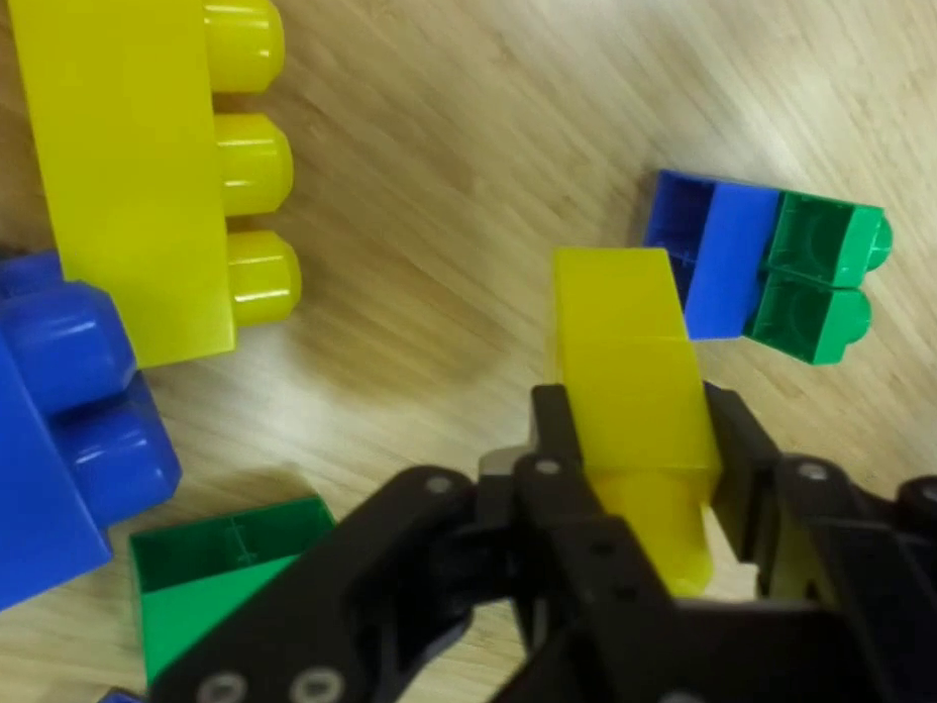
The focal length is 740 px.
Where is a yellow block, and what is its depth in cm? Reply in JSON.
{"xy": [159, 166], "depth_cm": 17.2}
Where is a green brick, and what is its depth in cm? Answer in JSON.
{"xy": [208, 563], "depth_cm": 23.5}
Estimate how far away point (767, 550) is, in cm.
13.1
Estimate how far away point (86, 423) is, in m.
0.17
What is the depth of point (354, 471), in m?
0.27
